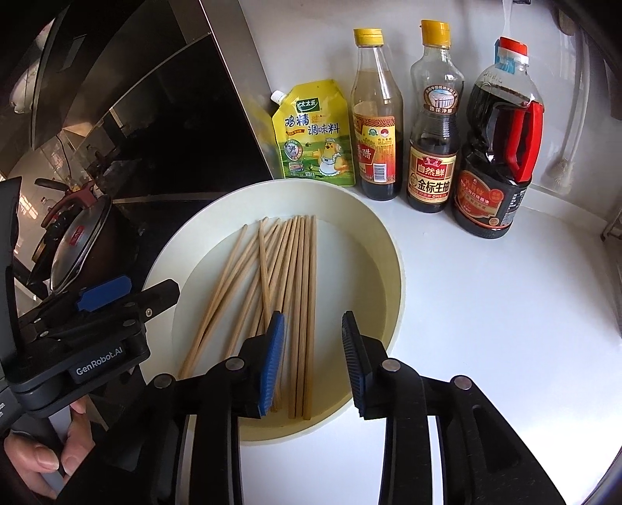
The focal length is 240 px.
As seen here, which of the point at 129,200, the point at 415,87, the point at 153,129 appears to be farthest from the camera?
the point at 129,200

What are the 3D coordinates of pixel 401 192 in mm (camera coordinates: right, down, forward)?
(139, -113, 343)

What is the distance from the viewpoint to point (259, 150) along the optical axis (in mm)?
324

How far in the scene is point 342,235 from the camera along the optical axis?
0.29 m

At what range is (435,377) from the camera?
196mm

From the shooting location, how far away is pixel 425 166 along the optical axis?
0.819 feet

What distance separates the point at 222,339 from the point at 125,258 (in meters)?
0.21

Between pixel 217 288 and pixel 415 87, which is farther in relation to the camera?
pixel 217 288

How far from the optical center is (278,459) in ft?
0.58

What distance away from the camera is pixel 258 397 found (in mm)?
67

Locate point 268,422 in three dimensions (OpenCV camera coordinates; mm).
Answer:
(-40, 146, 184)

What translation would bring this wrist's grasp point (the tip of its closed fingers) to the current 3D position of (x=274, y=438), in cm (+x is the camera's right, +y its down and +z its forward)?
(-2.7, 8.3, 0.2)

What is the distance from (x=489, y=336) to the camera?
0.657 feet

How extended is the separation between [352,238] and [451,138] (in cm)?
17.5

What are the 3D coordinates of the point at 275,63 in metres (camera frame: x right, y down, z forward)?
(-0.055, -0.302, 0.259)

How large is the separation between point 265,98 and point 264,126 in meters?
0.05

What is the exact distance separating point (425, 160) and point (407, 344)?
0.21m

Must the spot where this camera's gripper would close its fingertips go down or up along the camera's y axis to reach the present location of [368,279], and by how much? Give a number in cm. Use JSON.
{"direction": "up", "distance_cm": 2.1}

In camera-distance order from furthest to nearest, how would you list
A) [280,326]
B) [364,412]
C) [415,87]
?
[415,87], [280,326], [364,412]

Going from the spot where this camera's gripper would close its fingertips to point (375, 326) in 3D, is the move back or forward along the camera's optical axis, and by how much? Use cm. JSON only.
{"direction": "forward", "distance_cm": 8.9}

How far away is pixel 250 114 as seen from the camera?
28.1cm

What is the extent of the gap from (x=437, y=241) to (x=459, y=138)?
13.9 cm

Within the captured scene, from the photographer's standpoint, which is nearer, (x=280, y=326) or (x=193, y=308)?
(x=280, y=326)

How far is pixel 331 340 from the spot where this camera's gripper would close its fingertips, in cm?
10.0

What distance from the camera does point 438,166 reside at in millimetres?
239

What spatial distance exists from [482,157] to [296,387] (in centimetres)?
31.1

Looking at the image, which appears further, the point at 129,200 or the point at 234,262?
the point at 129,200
